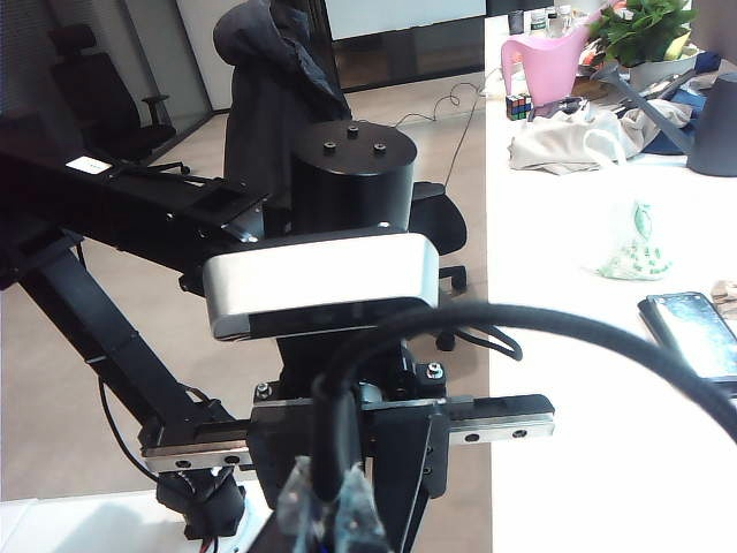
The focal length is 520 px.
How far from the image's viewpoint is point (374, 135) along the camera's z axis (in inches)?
10.35

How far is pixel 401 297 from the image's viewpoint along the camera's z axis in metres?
0.17

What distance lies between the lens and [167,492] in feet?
1.68

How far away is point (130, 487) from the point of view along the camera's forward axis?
5.356ft

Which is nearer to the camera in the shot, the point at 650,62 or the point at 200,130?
the point at 650,62

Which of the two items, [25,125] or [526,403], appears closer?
[526,403]

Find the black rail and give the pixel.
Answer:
(347,425)

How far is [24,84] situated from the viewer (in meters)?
3.42

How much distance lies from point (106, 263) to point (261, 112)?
2071mm

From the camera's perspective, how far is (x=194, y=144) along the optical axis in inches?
190.54

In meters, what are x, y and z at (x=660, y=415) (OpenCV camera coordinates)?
(0.316, 0.156, 0.584)

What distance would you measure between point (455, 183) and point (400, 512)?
3.00 meters

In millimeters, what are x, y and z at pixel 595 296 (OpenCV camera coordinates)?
(326, 32, 777)

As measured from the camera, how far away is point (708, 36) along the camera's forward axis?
1732mm

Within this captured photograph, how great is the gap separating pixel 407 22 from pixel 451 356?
11.949ft

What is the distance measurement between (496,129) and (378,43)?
384.8 cm

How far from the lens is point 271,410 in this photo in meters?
0.21

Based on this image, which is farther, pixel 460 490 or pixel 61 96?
pixel 61 96
